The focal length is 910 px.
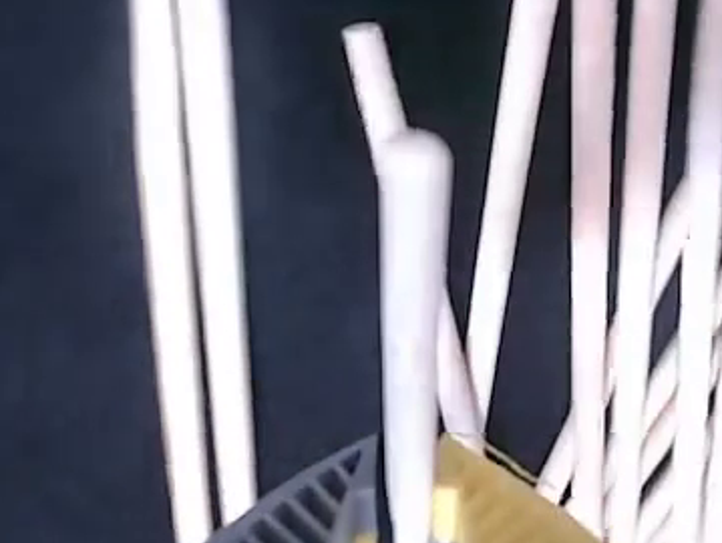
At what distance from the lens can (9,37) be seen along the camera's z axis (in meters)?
0.12

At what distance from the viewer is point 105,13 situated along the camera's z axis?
0.12 meters

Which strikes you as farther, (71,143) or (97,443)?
(97,443)

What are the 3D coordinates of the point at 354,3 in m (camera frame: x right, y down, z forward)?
(-0.001, -0.035, 0.124)

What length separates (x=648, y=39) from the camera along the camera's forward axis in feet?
0.43

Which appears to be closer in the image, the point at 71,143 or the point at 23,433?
the point at 71,143

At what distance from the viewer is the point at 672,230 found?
14.8 cm

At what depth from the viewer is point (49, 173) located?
0.443ft

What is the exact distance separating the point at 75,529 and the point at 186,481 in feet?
0.08

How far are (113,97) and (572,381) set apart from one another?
0.299 ft

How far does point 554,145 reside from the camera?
0.455 ft

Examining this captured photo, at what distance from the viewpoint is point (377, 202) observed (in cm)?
14.1

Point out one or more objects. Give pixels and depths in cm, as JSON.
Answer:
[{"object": "fan", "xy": [666, 256], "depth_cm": 15.0}]

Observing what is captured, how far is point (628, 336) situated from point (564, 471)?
34 mm

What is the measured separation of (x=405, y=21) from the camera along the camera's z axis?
0.413ft

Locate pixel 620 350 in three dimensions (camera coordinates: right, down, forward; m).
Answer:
(0.046, 0.014, 0.160)

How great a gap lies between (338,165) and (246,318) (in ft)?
0.10
